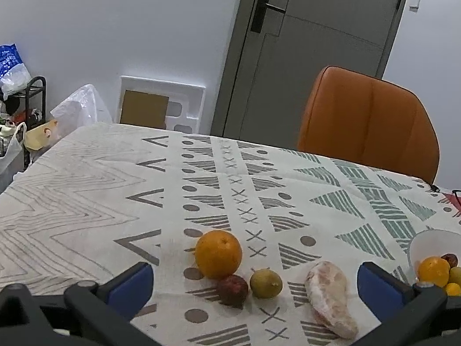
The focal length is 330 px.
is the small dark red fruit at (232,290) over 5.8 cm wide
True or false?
false
